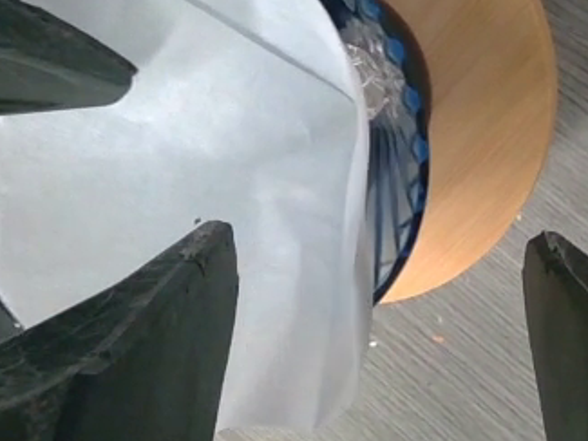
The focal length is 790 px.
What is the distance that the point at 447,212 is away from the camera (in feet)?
0.66

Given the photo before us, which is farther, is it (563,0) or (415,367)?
(415,367)

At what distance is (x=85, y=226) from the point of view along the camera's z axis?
163 millimetres

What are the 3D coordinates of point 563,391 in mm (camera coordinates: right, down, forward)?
(40, 25, 114)

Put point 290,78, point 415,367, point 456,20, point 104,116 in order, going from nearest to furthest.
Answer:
point 290,78 < point 104,116 < point 456,20 < point 415,367

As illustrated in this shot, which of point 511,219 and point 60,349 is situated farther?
point 511,219

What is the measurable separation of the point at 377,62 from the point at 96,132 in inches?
2.33

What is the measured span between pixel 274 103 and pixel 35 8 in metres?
0.04

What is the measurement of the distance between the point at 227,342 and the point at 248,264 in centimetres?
1.4

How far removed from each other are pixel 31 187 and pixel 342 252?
0.226 feet

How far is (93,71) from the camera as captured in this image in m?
0.14

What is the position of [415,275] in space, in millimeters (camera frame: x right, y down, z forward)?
(33, 15, 210)

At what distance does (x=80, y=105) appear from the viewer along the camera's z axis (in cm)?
15.2

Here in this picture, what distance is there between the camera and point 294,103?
5.12 inches

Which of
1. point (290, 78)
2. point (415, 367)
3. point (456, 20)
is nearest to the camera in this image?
point (290, 78)

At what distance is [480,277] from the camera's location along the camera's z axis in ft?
1.00

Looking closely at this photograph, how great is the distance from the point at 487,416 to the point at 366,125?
231 mm

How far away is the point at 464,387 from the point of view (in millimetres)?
322

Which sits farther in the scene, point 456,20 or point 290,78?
point 456,20

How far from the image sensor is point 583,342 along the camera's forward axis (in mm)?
102

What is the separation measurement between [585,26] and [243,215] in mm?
170

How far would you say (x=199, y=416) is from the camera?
12.8cm

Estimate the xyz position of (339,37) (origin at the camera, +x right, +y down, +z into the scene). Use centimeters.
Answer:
(0.7, -2.9, 12.3)
